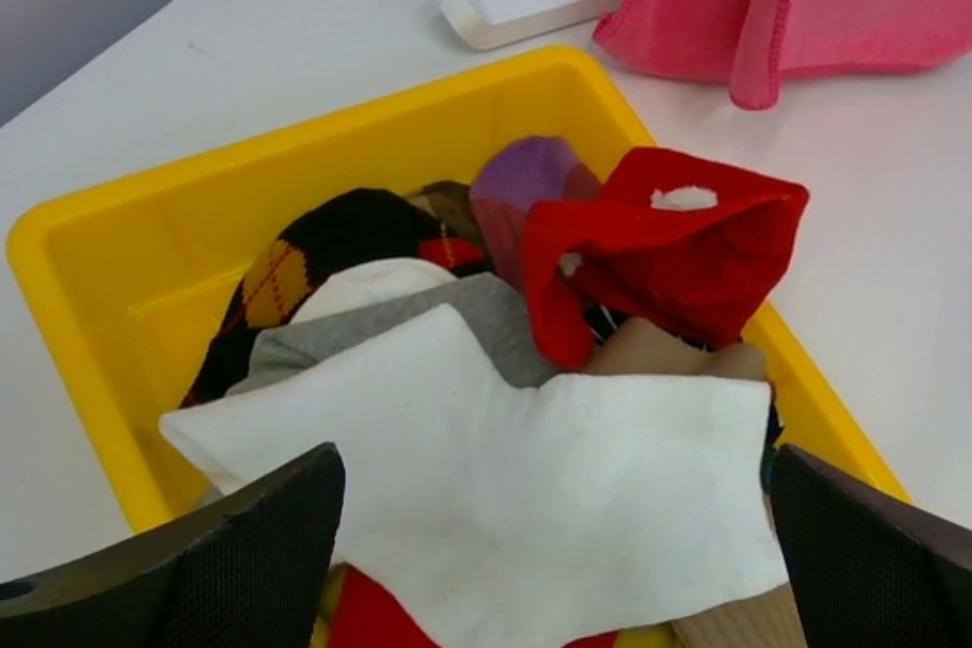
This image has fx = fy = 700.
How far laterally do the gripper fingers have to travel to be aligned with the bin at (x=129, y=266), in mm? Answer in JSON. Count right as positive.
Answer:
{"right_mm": -168}
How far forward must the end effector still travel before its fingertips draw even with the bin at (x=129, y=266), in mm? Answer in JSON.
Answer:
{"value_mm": 129}
